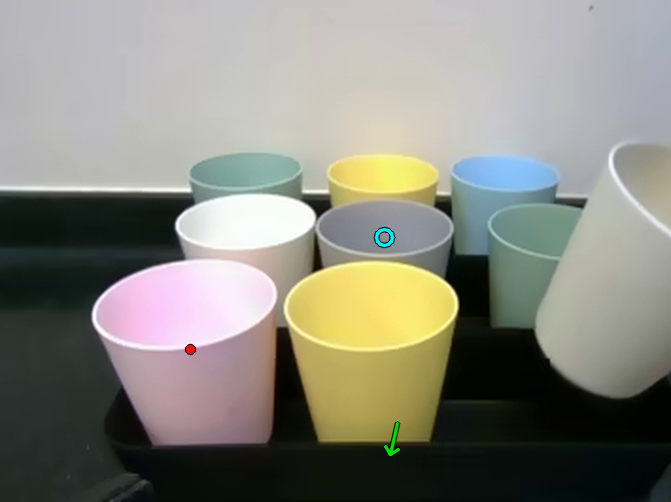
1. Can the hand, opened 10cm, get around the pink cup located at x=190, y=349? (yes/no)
Yes
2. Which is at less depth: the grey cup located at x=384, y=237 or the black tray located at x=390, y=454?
The black tray.
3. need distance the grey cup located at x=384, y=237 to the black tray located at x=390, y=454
approx 14.9cm
